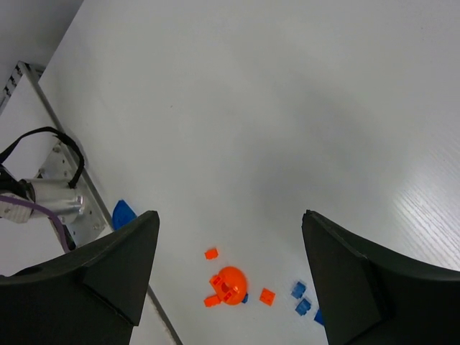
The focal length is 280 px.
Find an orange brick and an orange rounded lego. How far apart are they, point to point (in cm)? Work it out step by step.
Orange brick: at (267, 296), depth ~ 34.3 cm
Orange rounded lego: at (228, 284), depth ~ 35.4 cm
Offset in the image plane ~ 4.9 cm
Depth offset = 35.4 - 34.3 = 1.1 cm
Total distance = sqrt(offset in the image plane**2 + depth offset**2) = sqrt(4.9**2 + 1.1**2) = 5.0 cm
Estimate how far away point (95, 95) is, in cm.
49.5
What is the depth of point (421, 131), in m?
0.273
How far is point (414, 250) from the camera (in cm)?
27.4
